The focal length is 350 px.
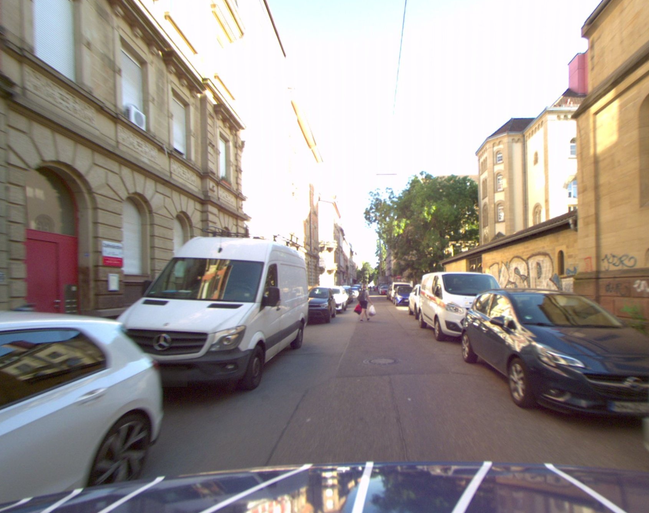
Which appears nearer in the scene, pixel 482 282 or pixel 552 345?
pixel 552 345

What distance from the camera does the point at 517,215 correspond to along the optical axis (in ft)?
95.1

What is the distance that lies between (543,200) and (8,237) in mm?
30353

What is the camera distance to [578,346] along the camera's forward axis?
11.8 feet

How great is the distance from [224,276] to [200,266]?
0.85 meters

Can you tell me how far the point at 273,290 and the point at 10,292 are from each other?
13.3ft

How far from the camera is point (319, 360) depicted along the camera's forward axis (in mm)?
7848

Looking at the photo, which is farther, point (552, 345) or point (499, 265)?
point (499, 265)

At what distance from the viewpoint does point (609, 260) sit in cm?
828

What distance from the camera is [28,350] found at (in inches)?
98.1

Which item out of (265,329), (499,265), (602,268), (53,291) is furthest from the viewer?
(499,265)

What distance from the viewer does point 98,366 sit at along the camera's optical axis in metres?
2.92

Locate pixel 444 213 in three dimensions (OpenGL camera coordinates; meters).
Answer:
(10.01, 3.46, -27.87)

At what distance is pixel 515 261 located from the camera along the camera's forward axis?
587 inches

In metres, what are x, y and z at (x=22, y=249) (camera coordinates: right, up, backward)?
(-5.18, 0.08, -6.93)

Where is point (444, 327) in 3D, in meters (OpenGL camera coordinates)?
(3.13, -1.83, -8.55)

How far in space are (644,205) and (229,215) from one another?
43.5 feet

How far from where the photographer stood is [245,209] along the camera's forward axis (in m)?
17.2

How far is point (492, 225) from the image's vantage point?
1188 inches

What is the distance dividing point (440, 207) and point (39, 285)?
26.4 metres

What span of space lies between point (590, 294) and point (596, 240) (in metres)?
1.48

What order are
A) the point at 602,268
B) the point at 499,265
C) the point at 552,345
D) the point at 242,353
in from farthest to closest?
the point at 499,265, the point at 602,268, the point at 242,353, the point at 552,345

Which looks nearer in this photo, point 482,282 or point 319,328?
point 482,282
